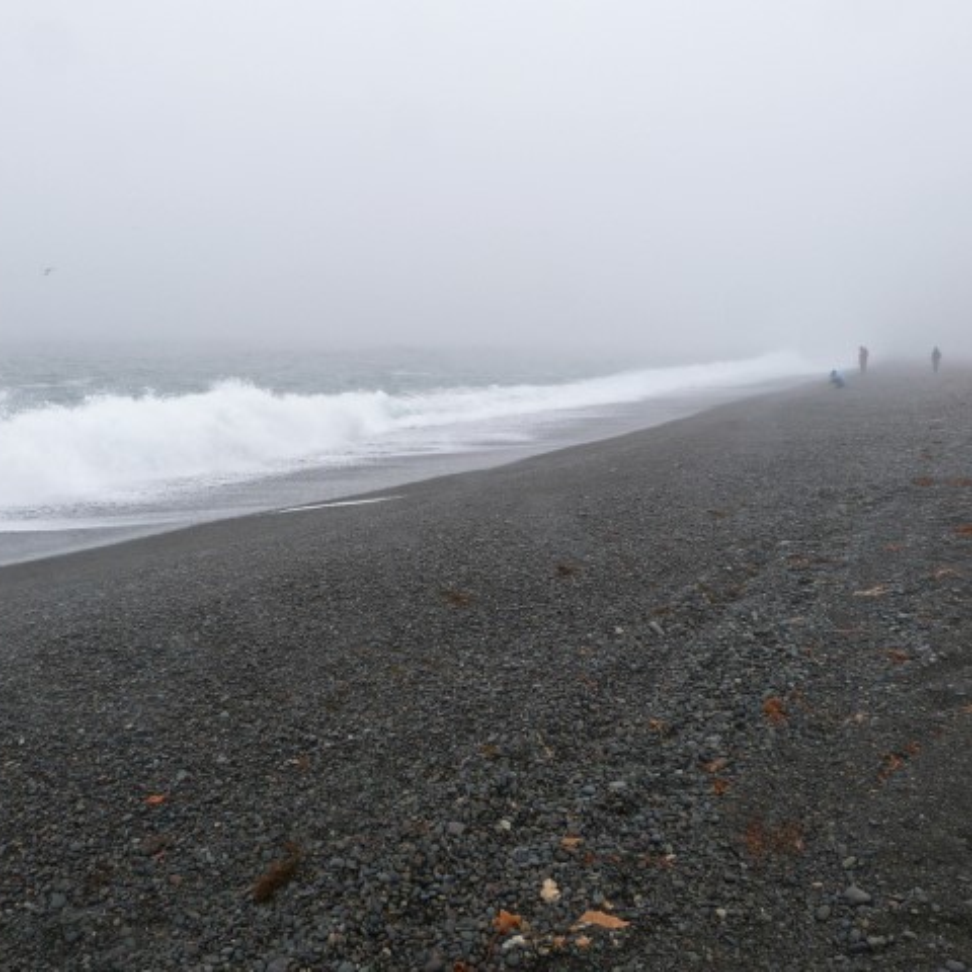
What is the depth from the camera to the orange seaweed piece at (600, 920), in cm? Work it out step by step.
Edges: (577, 920), (630, 924)
Real size across the view ≈ 22.7 cm
Size in pixels = √((630 − 577)² + (924 − 920)²) = 53 px
Focal length ≈ 860 px
Distance = focal length × real size ÷ size in pixels = 860 × 22.7 ÷ 53 = 368.3 cm
